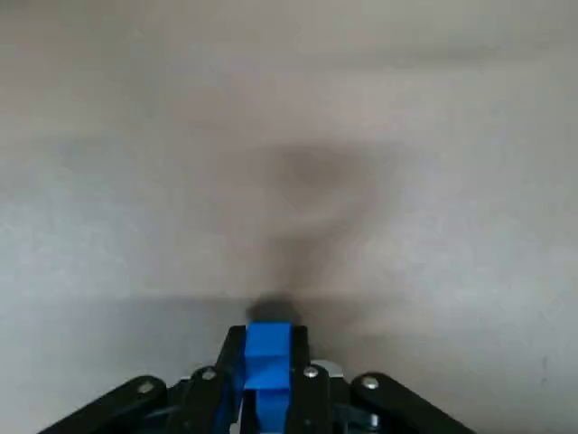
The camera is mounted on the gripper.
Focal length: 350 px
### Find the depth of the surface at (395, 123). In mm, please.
Roughly 125 mm.

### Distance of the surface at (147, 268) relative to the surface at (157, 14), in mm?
Roughly 97 mm.

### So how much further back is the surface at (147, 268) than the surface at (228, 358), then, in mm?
Roughly 30 mm.

